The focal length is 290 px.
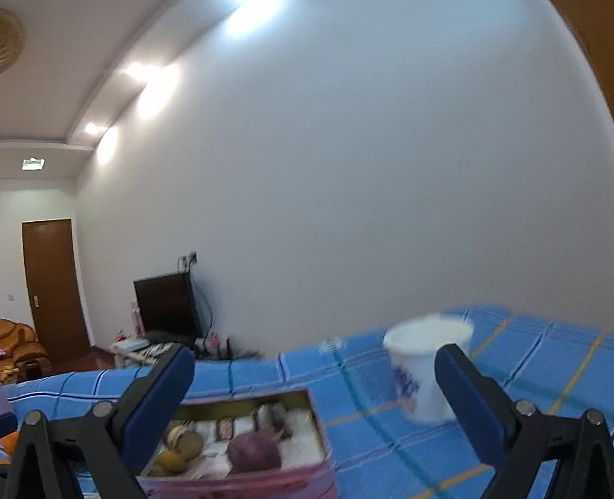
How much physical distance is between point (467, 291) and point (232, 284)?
1267mm

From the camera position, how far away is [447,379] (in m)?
0.089

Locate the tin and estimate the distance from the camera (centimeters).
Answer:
(246, 489), 15.7 centimeters

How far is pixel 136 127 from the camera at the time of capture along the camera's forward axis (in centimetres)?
227.3

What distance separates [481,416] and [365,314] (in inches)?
49.15

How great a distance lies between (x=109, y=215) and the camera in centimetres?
264.5

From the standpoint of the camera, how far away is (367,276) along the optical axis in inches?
49.33

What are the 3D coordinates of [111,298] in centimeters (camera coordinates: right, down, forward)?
(-224.6, 53.3, 275.8)

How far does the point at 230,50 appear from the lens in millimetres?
1605

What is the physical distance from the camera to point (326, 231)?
52.86 inches

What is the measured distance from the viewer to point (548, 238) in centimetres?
83.0

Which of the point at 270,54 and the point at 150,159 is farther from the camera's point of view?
the point at 150,159

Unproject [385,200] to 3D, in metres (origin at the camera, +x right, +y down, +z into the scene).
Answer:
(0.329, -0.207, 1.185)

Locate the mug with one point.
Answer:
(425, 371)

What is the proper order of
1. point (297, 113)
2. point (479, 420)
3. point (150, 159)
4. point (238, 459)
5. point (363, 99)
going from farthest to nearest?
1. point (150, 159)
2. point (297, 113)
3. point (363, 99)
4. point (238, 459)
5. point (479, 420)

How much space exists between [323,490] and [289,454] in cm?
8.7

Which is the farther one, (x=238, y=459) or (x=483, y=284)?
(x=483, y=284)

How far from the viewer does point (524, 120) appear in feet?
2.729

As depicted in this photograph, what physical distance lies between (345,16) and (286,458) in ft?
5.773
